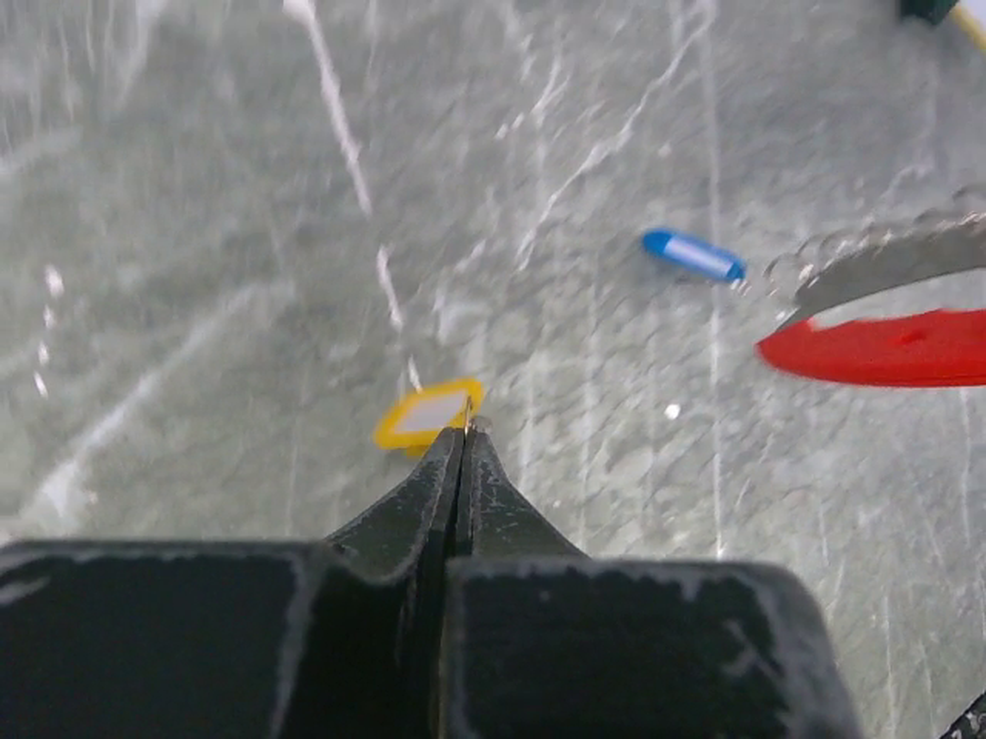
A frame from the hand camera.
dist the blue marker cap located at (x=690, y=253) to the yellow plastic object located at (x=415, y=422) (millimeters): 158
